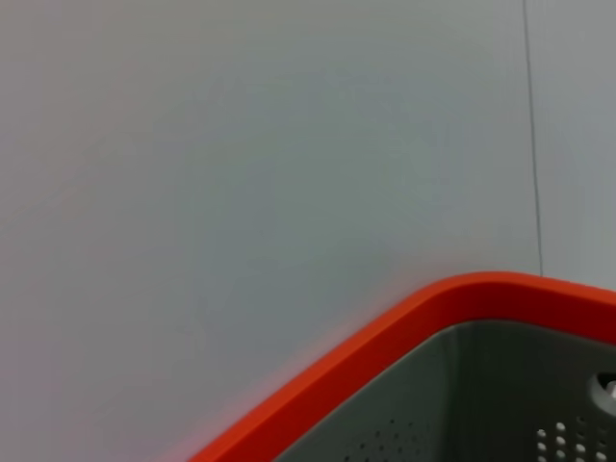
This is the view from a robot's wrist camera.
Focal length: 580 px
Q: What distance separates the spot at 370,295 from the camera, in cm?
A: 28.2 centimeters.
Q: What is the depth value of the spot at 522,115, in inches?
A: 12.6 inches.
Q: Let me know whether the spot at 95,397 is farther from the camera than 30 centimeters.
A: Nope.
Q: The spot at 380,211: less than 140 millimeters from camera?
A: Nope.
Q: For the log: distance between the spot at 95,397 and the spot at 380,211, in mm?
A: 144 millimeters.
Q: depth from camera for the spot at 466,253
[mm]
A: 320 millimeters.
